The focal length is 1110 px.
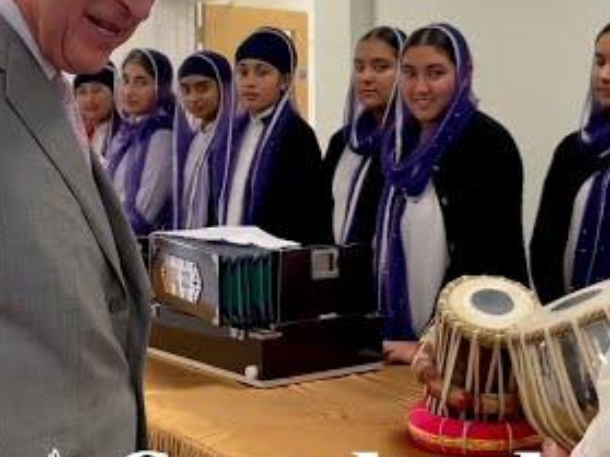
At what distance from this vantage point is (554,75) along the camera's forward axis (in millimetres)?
4863

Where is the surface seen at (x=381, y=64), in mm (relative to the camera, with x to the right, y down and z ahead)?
(257, -551, 3686)

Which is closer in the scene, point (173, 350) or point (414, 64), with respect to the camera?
point (173, 350)

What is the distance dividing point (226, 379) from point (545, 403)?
88cm

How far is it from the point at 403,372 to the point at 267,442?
0.53 metres

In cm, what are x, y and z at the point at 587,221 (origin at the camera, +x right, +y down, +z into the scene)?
(79, -2, 307)

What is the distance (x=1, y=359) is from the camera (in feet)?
3.83

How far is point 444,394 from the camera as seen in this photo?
1.83 meters

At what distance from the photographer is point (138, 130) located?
16.4 ft

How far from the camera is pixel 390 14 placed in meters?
5.83

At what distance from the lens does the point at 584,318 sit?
5.13 feet

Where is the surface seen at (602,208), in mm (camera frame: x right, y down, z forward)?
(819, -54, 3021)

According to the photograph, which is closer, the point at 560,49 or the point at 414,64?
the point at 414,64

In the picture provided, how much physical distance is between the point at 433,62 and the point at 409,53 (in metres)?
0.09

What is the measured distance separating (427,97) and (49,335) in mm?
2100

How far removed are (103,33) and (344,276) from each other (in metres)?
1.17

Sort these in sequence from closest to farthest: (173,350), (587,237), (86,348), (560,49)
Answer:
(86,348), (173,350), (587,237), (560,49)

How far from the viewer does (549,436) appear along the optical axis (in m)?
1.62

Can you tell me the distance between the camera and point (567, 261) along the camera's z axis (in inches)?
124

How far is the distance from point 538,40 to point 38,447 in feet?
13.5

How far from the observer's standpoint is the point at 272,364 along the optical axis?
7.41ft

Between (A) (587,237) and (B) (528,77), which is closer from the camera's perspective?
(A) (587,237)

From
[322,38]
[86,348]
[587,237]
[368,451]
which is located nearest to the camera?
[86,348]
